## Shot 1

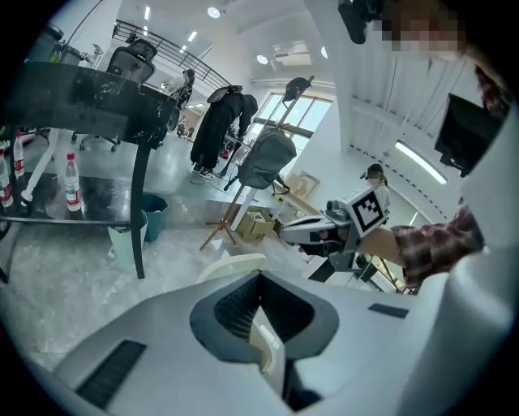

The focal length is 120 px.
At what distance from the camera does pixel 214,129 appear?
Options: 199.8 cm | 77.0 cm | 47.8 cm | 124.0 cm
124.0 cm
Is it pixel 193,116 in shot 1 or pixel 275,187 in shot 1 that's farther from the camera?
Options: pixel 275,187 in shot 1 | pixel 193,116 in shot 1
pixel 193,116 in shot 1
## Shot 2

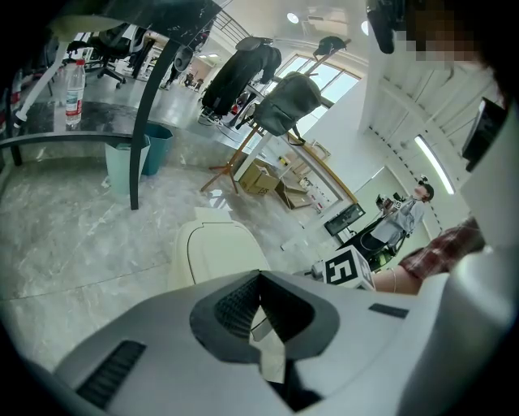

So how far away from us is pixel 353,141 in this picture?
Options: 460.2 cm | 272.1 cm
272.1 cm
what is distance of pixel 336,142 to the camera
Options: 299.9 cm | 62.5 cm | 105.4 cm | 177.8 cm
299.9 cm
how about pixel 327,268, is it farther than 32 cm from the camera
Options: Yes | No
No
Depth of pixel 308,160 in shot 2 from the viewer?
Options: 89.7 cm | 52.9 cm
89.7 cm
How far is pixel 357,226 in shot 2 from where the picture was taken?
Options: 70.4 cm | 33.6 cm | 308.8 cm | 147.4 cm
308.8 cm
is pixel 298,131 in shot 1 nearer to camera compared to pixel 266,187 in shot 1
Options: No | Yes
No
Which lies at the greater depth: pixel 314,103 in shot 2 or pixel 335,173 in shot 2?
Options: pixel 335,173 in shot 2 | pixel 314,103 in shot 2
pixel 335,173 in shot 2
